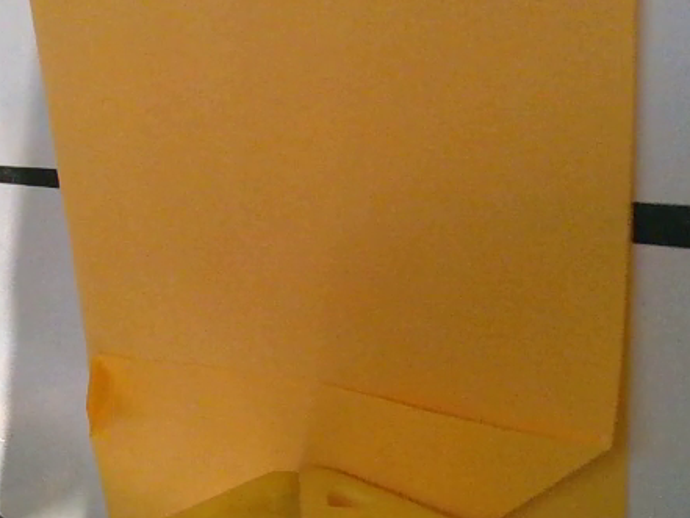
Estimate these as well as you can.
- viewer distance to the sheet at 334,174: 8 cm
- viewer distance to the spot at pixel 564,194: 7 cm
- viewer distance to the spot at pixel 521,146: 7 cm
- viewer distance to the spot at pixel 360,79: 8 cm
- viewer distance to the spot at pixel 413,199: 8 cm
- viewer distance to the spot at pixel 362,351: 8 cm
